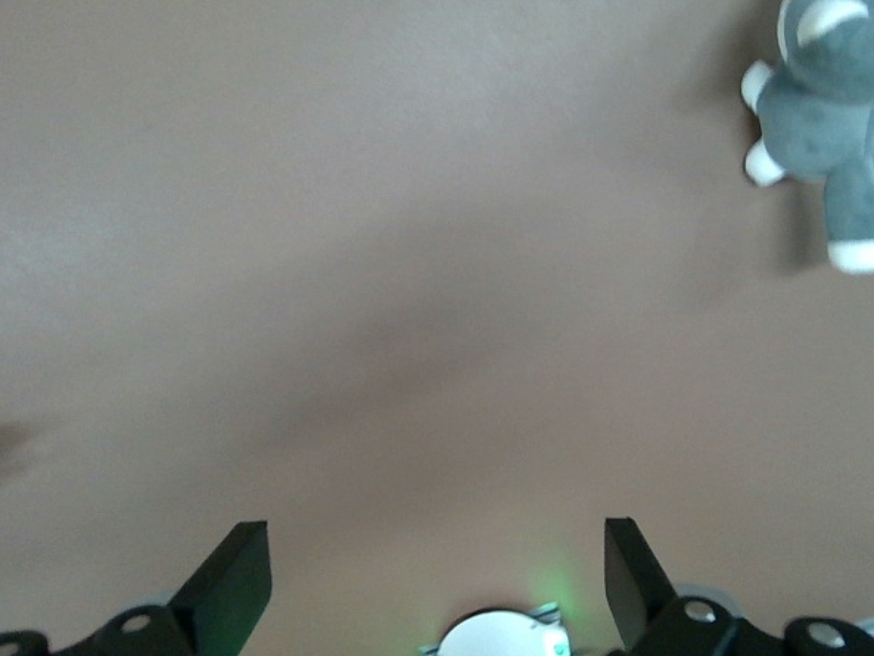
**Question:** What distance is the toy at (x=859, y=24) from the robot's fingertips?
**Answer:** Approx. 43.5 cm

